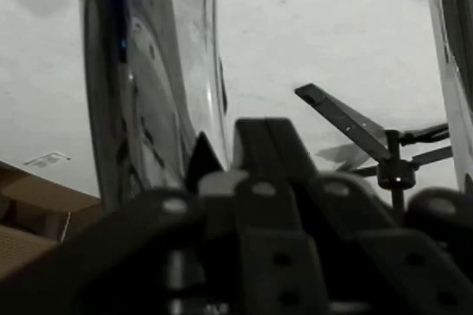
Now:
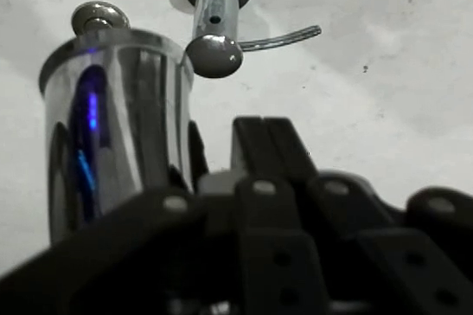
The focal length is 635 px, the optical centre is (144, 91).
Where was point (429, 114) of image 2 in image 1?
[323, 3]
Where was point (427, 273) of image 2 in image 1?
on the gripper
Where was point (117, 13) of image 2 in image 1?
out of view
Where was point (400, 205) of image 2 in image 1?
[292, 69]
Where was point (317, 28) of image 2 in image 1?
out of view
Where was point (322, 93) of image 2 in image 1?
out of view
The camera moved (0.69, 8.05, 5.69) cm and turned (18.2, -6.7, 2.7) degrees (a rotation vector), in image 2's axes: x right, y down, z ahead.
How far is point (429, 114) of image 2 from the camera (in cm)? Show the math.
Same point in image 1: (323, 3)
Lens distortion: small
With the camera's turn undone = (323, 3) rotated by (-18.2, 6.7, -2.7) degrees = (408, 197)
Shift in y = 197 − 114 = 83 px
Pixels from centre = 197 − 91 = 106 px
Depth = (focal length × move down − pixels from centre × move ahead) / shift = (635 × 8.05 − 106 × 5.69) / 83 = (5111.75 − 603.14) / 83 = 4508.61 / 83 = 54.3 cm
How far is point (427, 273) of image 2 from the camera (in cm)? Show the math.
Same point in image 1: it moves with the camera, so can't triangulate
Estimated depth ≈ 9.4 cm
